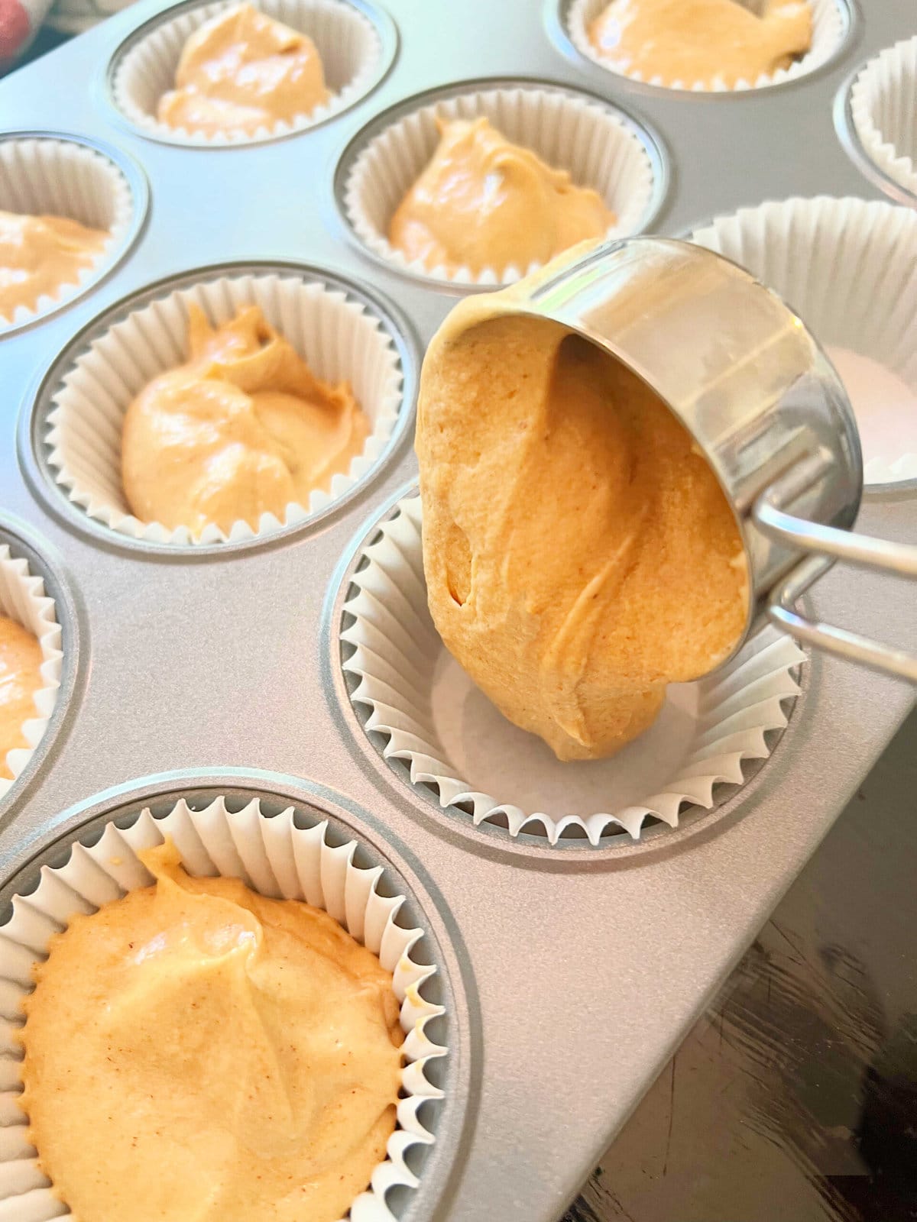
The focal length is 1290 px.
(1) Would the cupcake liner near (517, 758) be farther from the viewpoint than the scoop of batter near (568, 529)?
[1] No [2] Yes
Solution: 2
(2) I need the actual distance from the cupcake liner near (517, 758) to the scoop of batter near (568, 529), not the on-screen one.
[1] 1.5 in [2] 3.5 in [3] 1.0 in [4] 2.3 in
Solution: 4
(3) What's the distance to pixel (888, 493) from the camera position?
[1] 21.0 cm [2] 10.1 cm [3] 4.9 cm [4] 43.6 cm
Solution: 1
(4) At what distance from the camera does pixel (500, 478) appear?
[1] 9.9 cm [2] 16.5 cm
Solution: 2
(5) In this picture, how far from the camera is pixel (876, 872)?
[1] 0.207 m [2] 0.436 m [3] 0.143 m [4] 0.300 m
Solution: 1
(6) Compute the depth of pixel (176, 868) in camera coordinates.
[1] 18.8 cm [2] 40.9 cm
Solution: 1
